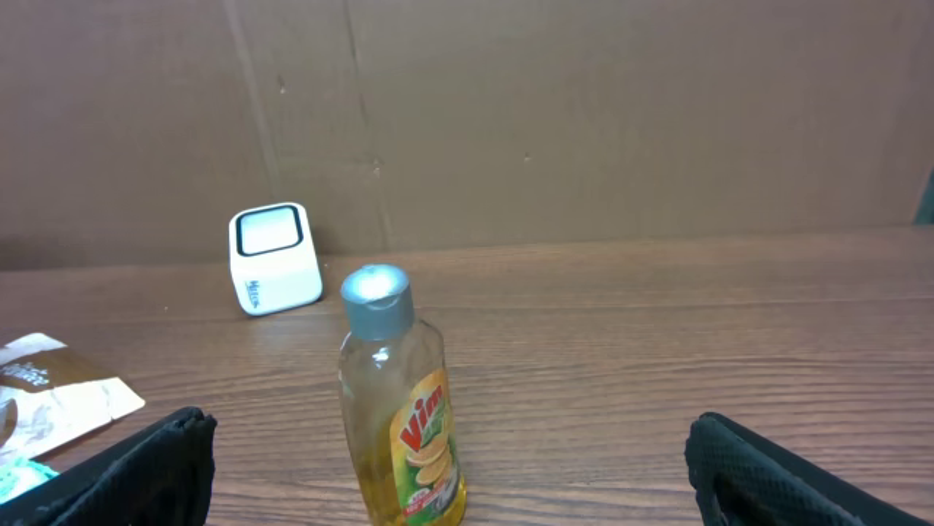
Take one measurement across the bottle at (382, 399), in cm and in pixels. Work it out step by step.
Physical span ≈ 5.2 cm
Endpoints: (342, 406), (446, 390)
Span in the image = √((446 − 342)² + (406 − 390)²) = 105 px
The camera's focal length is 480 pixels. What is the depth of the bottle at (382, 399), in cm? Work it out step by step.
Distance from the camera = focal length × physical span / span in the image = 480 × 5.2 / 105 = 23.8 cm
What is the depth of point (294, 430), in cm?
36.1
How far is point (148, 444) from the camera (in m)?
0.076
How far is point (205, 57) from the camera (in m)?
0.570
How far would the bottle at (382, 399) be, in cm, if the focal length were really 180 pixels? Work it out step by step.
Distance from the camera = focal length × physical span / span in the image = 180 × 5.2 / 105 = 8.9 cm
